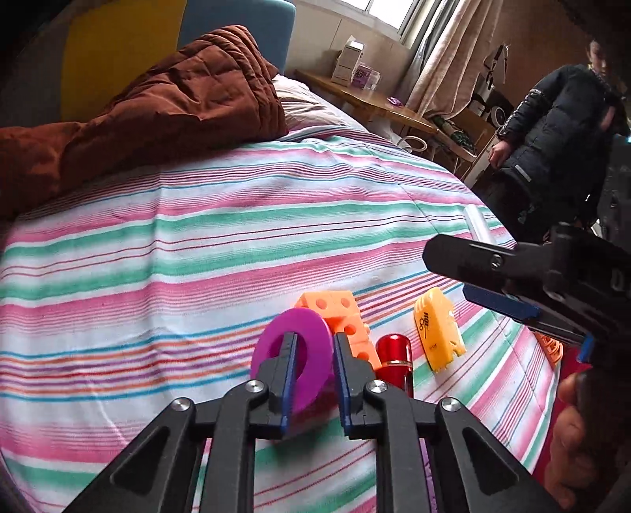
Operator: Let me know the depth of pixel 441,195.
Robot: 38.3 cm.
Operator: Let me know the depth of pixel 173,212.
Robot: 17.8 cm.
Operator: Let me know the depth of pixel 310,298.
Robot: 14.8 cm.
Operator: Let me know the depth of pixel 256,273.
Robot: 17.3 cm.
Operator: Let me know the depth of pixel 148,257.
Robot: 14.8 cm.
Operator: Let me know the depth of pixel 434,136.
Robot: 121.7 cm.
